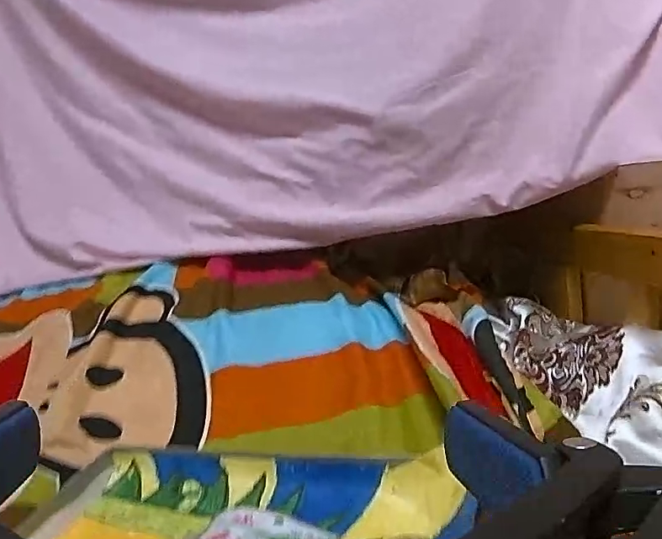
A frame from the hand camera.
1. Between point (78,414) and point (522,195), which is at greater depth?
point (522,195)
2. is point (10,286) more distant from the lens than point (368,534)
yes
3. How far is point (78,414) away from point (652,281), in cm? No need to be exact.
61 centimeters
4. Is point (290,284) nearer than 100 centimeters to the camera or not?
yes
